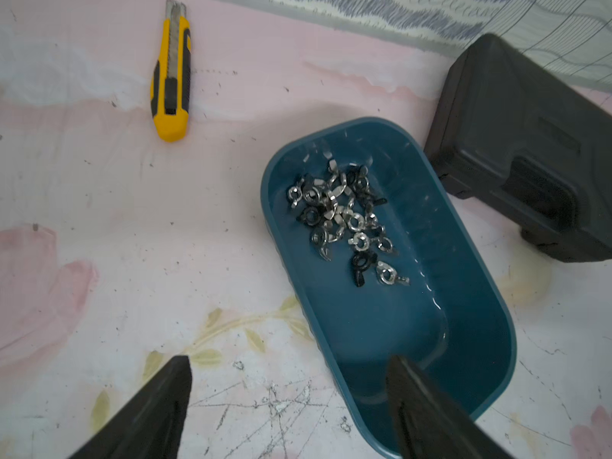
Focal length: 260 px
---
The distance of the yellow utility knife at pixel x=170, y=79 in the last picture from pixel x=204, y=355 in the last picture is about 249 mm.
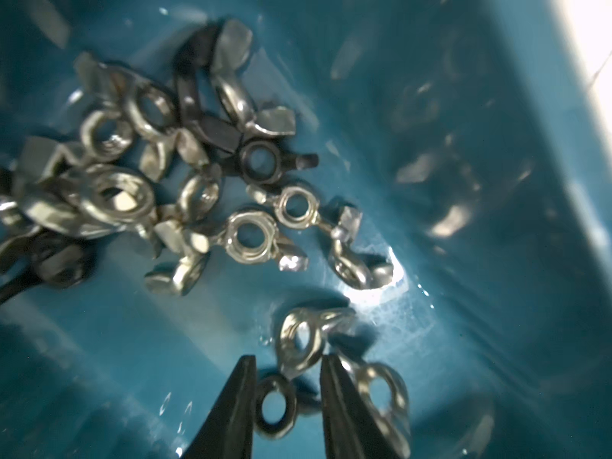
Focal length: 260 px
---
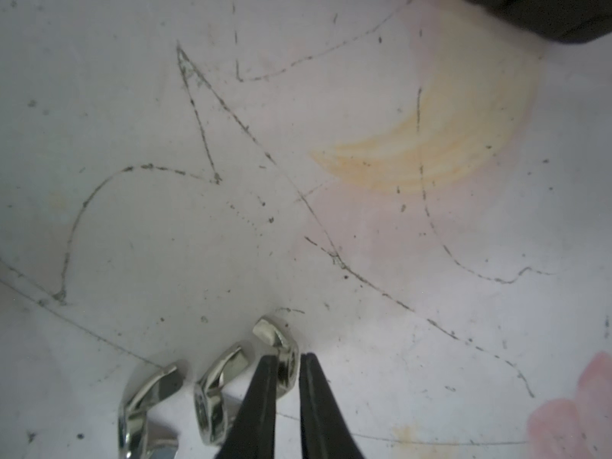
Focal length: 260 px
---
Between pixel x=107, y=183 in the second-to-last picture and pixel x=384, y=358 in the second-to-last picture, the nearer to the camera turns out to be pixel x=107, y=183 in the second-to-last picture.
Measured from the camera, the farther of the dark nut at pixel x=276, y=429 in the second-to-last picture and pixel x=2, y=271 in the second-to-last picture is the dark nut at pixel x=276, y=429 in the second-to-last picture.
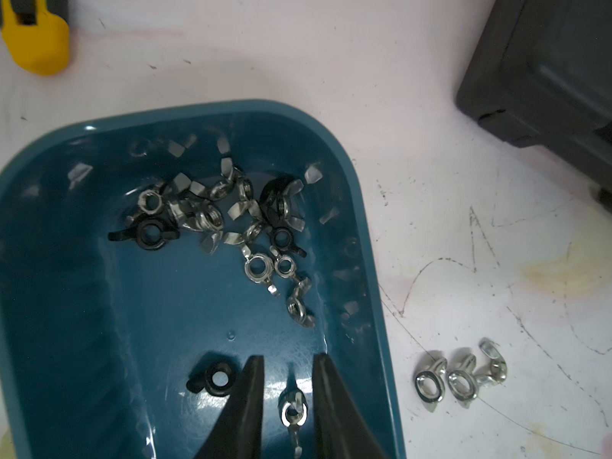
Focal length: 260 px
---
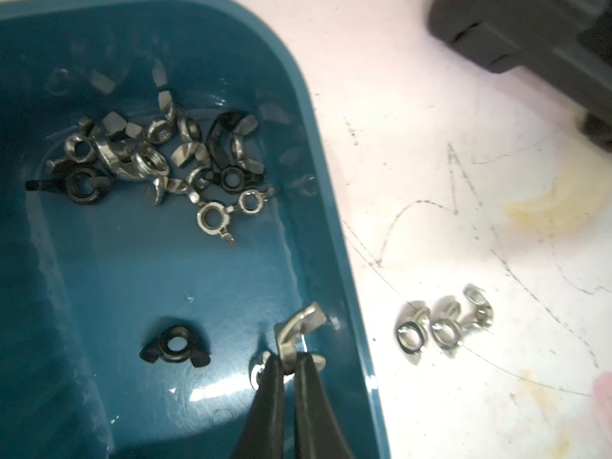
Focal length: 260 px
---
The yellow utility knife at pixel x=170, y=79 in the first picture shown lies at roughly 246 mm from the camera.
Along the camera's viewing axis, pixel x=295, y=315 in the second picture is 106 mm out.
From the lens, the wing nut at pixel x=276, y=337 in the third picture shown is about 109 mm away.
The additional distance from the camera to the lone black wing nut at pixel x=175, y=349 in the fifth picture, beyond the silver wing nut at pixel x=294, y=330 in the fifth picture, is 54 mm.
